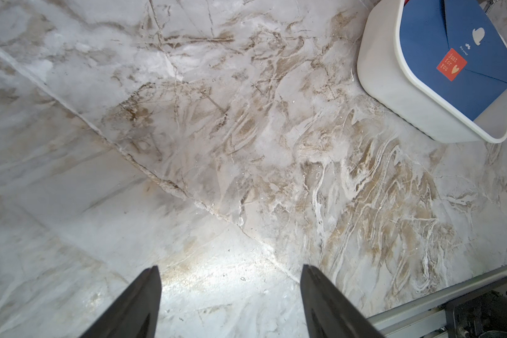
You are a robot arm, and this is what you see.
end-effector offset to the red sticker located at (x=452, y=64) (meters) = 0.297 right / 0.068 up / 0.240 forward
